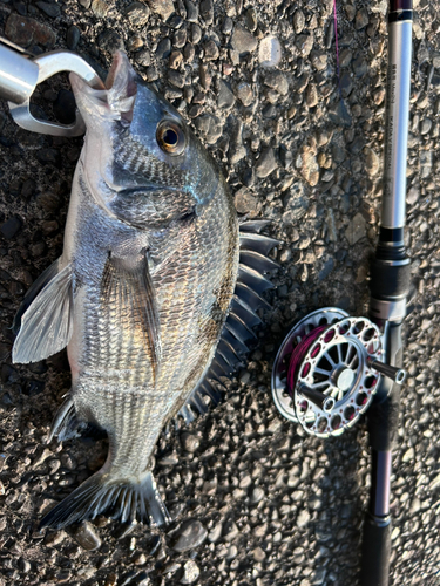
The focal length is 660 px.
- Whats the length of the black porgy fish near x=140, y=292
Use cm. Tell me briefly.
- Judging from the image, the black porgy fish near x=140, y=292 is about 29.2 cm long.
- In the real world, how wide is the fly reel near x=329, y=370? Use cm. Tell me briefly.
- To grasp the fly reel near x=329, y=370, the gripper must open about 8.4 cm.
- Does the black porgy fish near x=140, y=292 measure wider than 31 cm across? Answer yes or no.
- no
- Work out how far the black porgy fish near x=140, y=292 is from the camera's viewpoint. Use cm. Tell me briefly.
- The black porgy fish near x=140, y=292 is at a depth of 40.4 cm.
